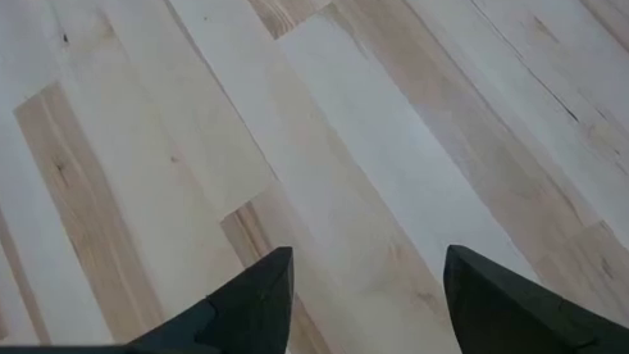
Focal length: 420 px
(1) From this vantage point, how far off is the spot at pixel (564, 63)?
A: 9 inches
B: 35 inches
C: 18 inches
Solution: A
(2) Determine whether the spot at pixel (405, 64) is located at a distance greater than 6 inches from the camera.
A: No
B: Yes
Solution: B
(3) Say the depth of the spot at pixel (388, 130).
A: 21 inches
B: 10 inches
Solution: B
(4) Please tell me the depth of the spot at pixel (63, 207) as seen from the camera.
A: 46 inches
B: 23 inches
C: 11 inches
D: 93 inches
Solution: C
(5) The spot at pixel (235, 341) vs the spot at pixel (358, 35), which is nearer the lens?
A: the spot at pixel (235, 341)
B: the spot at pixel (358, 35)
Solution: A
